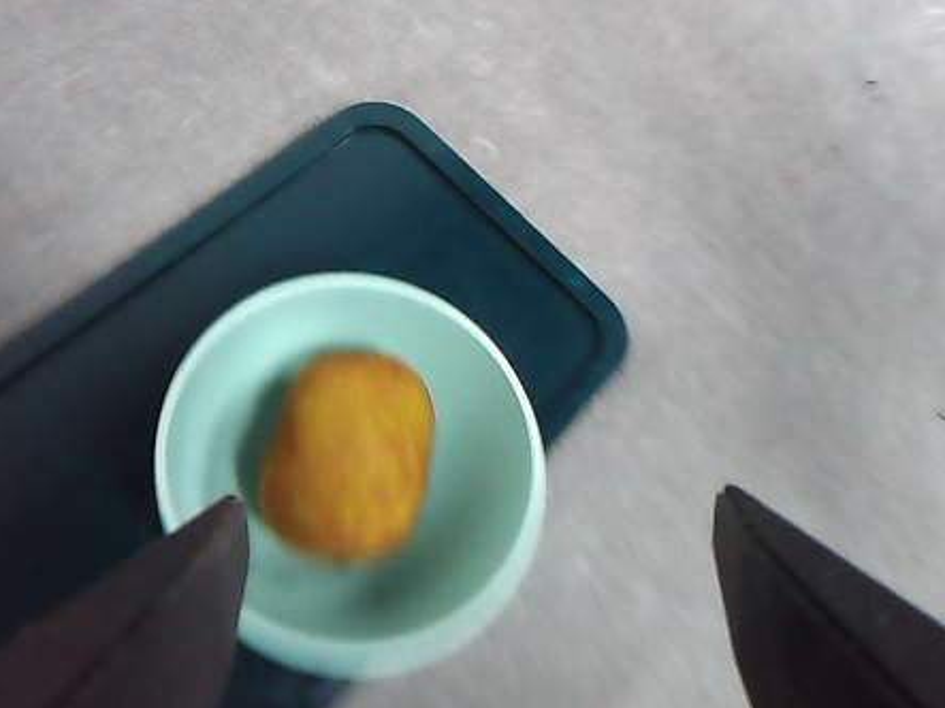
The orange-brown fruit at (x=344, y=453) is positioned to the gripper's left.
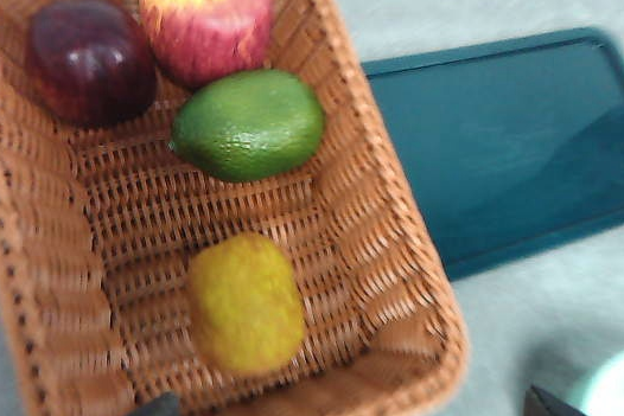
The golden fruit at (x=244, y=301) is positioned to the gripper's left.
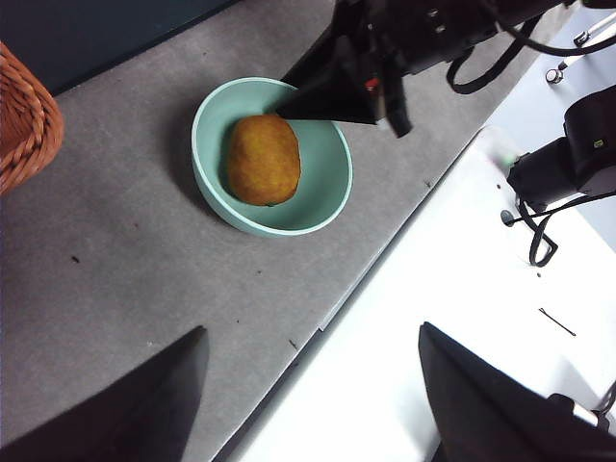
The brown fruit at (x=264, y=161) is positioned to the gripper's left.
